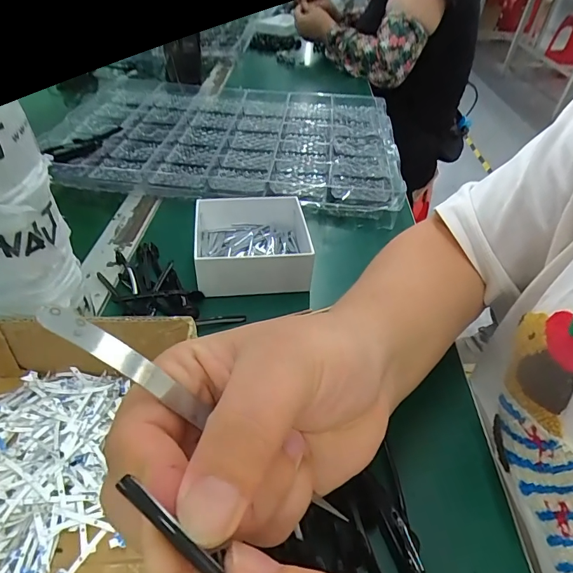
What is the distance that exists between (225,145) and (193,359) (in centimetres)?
45.4

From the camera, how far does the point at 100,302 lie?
0.361m

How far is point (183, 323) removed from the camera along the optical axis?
0.268m

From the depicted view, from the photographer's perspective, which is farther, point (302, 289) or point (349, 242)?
point (349, 242)

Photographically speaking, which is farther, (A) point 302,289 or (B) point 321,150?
(B) point 321,150

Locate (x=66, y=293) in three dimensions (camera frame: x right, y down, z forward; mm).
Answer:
(-153, 5, 284)

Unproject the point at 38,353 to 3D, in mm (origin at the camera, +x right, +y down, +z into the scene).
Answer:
(-167, 45, 276)

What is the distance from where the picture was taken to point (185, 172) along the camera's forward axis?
0.494 metres

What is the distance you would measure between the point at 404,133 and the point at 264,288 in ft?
2.655

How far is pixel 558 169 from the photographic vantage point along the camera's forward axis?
0.748 ft

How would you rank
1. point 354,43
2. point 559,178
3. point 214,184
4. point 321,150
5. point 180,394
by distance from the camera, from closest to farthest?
point 180,394 < point 559,178 < point 214,184 < point 321,150 < point 354,43

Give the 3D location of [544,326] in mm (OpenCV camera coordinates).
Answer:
(134, 21, 212)

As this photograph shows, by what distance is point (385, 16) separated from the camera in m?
0.876

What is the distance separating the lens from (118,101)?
0.637 meters

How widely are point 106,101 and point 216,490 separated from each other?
65.1cm

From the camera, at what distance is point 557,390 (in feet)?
0.653

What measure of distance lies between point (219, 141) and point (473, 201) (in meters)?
0.381

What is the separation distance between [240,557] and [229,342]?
0.216 ft

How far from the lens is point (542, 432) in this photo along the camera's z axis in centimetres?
20.7

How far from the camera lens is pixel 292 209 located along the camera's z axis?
0.426 meters

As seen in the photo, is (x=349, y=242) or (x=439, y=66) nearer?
(x=349, y=242)

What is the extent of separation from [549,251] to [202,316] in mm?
253

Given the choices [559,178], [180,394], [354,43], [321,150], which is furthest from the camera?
[354,43]
